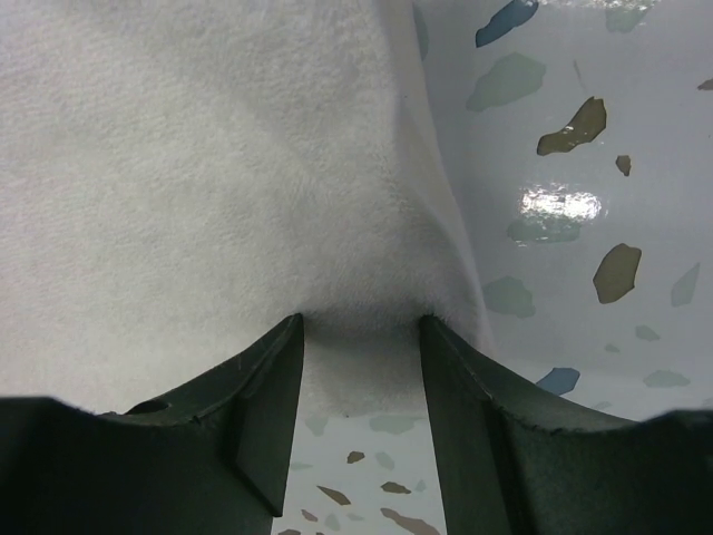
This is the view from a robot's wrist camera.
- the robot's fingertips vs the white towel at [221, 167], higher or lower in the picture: Lower
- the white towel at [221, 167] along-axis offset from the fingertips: 29 millimeters
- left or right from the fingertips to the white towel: Left
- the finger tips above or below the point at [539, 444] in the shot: Above
